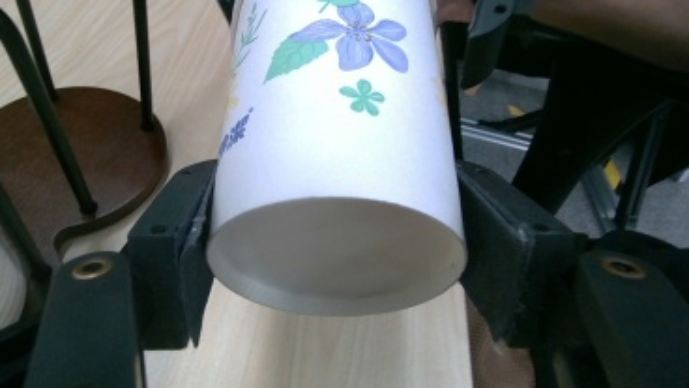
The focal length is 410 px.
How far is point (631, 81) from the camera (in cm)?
34.4
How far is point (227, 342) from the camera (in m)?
0.19
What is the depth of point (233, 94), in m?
0.09
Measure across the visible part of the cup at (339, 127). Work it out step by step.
Real span ≈ 4.4 cm
Edges: (225, 127), (448, 127)
Span in the image = 448 - 225 = 223 px
